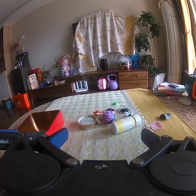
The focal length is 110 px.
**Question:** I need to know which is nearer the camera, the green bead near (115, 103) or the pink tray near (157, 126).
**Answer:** The pink tray sits closer.

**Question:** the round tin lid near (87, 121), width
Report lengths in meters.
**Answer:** Probably around 0.075 m.

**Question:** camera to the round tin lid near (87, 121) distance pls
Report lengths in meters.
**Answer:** 0.452 m from the camera.

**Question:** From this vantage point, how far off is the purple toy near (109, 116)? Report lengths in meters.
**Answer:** I'd estimate 0.428 m.

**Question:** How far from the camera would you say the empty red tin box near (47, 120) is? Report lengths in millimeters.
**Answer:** Approximately 494 mm.

